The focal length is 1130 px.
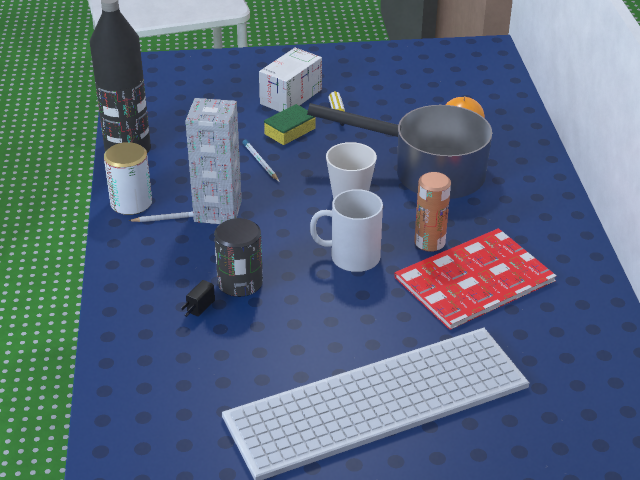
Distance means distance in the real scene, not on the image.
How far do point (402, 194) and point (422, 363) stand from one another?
449mm

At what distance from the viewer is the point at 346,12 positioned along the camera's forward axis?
13.883 feet

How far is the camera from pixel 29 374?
2.755m

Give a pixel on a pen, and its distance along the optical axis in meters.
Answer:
(163, 217), 1.982 meters

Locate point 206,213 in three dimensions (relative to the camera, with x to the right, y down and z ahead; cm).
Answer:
(-19.8, -4.6, 196.7)

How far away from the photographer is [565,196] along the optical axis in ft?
6.714

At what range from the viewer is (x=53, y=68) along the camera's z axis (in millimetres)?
3902

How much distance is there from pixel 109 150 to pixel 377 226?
493 mm

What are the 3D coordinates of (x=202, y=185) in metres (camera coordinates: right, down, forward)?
(-0.201, -0.093, 1.930)

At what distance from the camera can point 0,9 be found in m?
4.241

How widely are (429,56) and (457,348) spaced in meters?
0.916

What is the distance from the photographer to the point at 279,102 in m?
2.251

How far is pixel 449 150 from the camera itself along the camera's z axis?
2.153 meters

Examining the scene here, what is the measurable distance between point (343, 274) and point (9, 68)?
94.50 inches

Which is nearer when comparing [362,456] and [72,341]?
[362,456]

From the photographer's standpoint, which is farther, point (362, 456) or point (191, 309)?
point (191, 309)

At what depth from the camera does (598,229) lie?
6.467 ft

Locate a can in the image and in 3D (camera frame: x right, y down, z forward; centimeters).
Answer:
(128,178), at (-33.0, -10.6, 194.6)

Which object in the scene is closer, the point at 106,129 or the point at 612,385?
the point at 612,385
